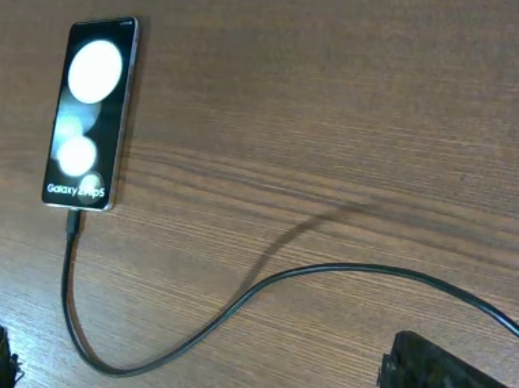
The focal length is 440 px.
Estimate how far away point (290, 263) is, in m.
0.298
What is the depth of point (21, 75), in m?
0.427
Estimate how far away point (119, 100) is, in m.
0.367
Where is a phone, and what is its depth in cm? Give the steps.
Position in the image: (102, 40)
Edges: (76, 207), (104, 21)
Size in pixels = √((104 − 76)² + (207 − 21)²) = 188 px
Real size ≈ 16.4 cm
Distance from the camera = focal length × real size / size in pixels = 440 × 16.4 / 188 = 38.4 cm
